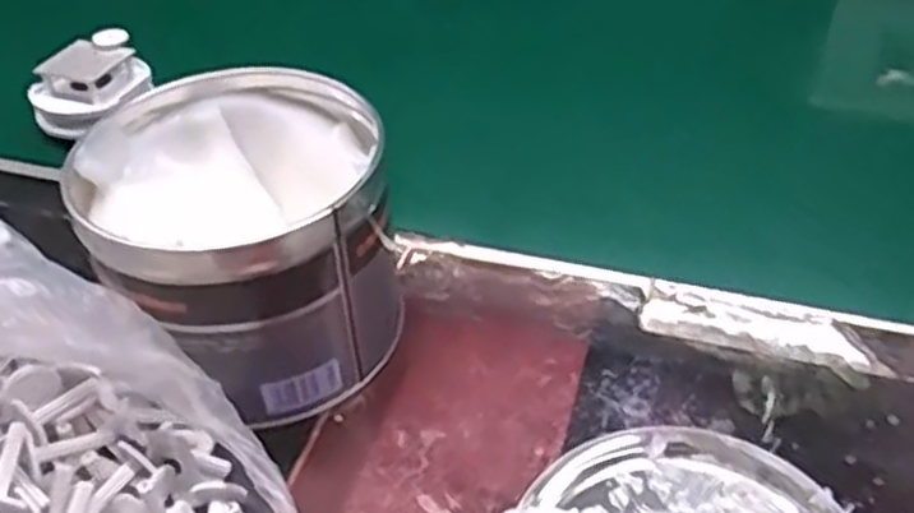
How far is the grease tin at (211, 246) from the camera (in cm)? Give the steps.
Edges: (254, 68), (254, 429)
Real size ~ 15.9 cm
Size in pixels = 429 - 68 = 361 px
Focal length ~ 930 px
Depth = focal length * real size / size in pixels = 930 * 15.9 / 361 = 41.0 cm
